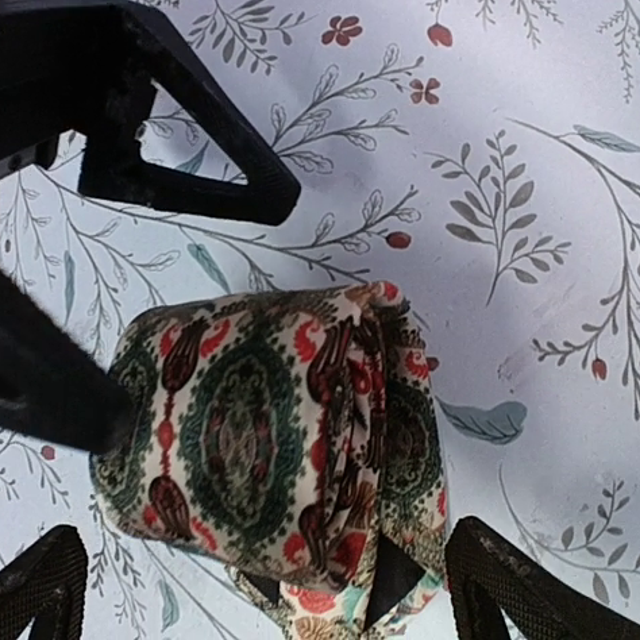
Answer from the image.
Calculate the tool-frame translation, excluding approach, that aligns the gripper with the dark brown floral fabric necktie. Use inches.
Move the gripper 0.1 inches right and 1.1 inches up.
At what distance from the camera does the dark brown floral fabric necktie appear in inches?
Its depth is about 3.3 inches.
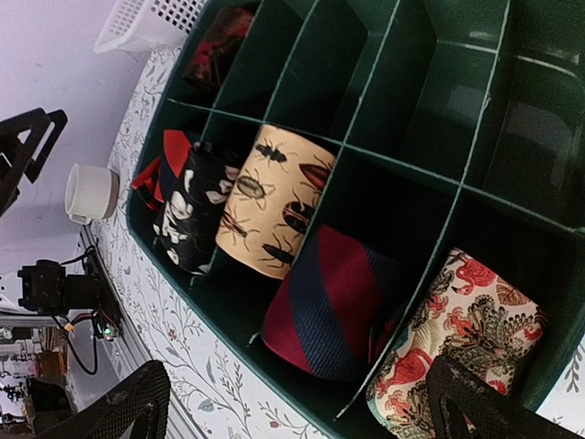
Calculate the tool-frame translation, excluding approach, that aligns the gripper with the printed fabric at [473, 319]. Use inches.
Move the gripper 2.2 inches right and 0.8 inches up.
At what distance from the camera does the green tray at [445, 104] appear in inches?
Its depth is about 7.0 inches.
